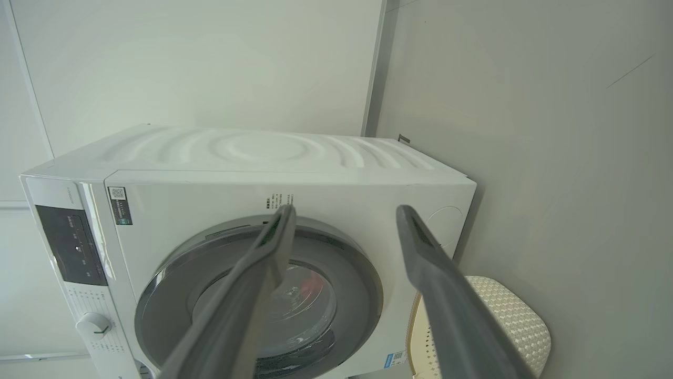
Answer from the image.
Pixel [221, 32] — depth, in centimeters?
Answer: About 79.2 cm
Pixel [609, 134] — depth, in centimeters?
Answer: About 32.9 cm
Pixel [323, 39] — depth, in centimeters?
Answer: About 84.0 cm
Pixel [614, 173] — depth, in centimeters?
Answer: About 32.2 cm
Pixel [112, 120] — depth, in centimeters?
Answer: About 82.5 cm
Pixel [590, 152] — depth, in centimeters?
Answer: About 35.3 cm
